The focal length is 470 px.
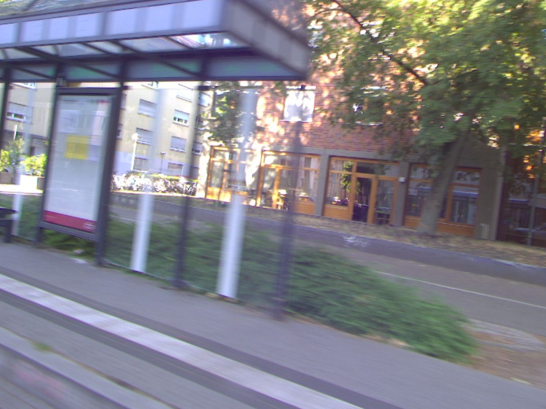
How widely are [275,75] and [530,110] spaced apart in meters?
12.0

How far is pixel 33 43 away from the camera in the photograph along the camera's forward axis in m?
4.53

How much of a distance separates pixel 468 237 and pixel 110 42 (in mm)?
15884

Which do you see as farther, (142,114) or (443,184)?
(142,114)

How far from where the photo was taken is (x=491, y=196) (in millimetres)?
19474

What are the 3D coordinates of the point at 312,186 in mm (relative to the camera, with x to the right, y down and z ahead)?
(2027, -913, 24202)

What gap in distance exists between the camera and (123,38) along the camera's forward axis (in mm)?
3865

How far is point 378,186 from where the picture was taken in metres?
22.4

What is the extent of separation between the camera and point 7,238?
21.5ft

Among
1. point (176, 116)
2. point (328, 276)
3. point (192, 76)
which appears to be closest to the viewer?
point (192, 76)

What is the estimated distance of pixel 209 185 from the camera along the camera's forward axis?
27.4 m

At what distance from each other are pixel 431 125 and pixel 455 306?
6446 millimetres

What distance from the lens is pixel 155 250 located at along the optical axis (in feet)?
20.5

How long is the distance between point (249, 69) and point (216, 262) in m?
2.32

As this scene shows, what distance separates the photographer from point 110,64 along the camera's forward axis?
5989 millimetres

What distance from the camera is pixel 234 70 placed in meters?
4.99

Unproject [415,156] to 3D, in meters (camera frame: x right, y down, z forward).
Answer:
(6.40, -2.07, 21.12)

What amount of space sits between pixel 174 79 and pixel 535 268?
887cm

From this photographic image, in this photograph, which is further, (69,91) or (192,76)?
(69,91)

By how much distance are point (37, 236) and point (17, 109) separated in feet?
124

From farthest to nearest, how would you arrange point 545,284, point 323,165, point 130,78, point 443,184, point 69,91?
point 323,165, point 443,184, point 545,284, point 69,91, point 130,78

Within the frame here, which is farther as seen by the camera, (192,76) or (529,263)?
(529,263)

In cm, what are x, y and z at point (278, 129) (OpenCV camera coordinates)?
(28, -379, 2480)
